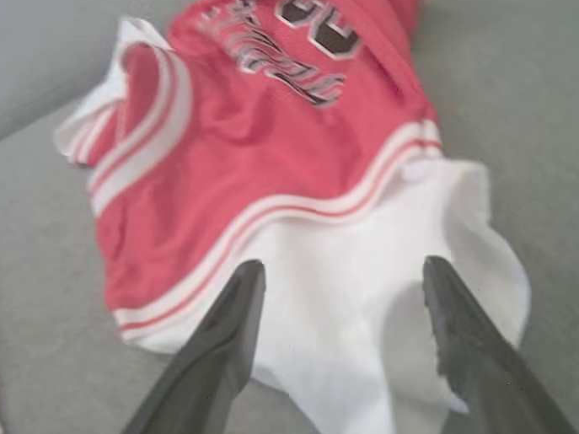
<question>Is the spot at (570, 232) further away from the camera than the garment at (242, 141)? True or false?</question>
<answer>false</answer>
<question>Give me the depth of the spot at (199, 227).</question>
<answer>19.4 cm</answer>
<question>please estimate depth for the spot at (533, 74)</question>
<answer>21.2 cm</answer>
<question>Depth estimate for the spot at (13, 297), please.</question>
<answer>21.3 cm</answer>
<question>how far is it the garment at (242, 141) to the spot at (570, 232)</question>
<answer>16.0 cm</answer>
